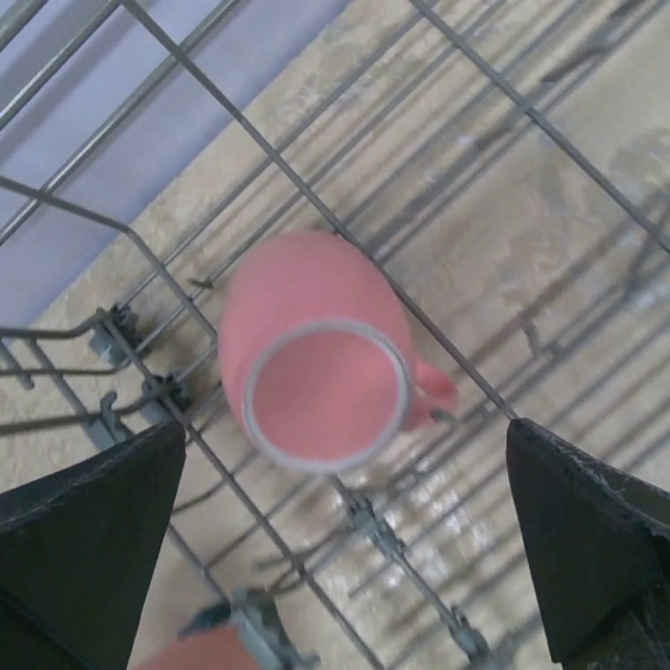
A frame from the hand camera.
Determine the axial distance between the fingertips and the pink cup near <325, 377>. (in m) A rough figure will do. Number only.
0.03
